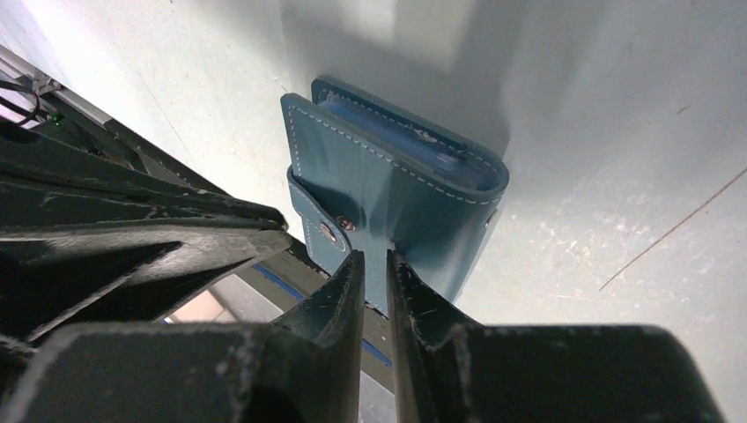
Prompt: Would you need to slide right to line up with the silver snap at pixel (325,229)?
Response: no

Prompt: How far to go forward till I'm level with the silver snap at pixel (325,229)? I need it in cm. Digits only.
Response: 1.7

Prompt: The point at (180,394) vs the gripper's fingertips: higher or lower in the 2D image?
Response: lower

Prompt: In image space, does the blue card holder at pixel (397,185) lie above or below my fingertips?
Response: above

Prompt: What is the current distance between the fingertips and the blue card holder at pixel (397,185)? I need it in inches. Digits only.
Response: 1.5

